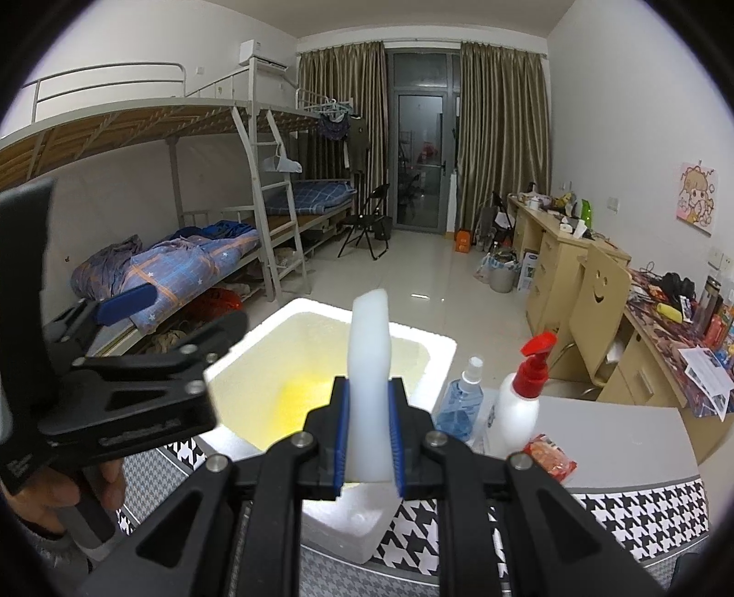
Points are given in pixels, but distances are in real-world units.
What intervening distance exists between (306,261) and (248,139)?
5.113ft

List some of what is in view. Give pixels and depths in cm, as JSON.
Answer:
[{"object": "red snack pack", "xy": [549, 459], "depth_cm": 24.9}, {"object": "white foam strip", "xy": [369, 349], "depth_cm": 13.1}, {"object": "box", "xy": [330, 317], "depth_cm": 26.8}, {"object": "blue spray bottle", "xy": [462, 404], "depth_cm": 28.0}, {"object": "white bottle", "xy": [519, 413], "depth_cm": 19.1}]

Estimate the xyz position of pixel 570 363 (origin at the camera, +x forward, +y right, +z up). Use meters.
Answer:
(1.171, 1.057, -0.266)

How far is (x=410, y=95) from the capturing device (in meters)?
2.829

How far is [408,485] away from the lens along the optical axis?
0.064m

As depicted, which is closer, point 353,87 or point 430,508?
point 430,508

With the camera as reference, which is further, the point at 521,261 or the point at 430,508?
the point at 521,261

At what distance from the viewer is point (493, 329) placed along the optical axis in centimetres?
179.7

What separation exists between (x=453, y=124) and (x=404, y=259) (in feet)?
6.402

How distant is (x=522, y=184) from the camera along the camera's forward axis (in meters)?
2.824

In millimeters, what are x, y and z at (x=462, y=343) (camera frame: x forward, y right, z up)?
(1685, 593, -190)

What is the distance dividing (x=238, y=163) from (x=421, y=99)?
7.876 ft

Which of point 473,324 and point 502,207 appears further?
point 502,207

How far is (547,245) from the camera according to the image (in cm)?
150.2

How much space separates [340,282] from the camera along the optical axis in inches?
94.34

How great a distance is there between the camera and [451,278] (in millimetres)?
2474

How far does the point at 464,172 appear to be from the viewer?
2.992m

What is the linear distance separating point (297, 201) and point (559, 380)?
9.717 ft
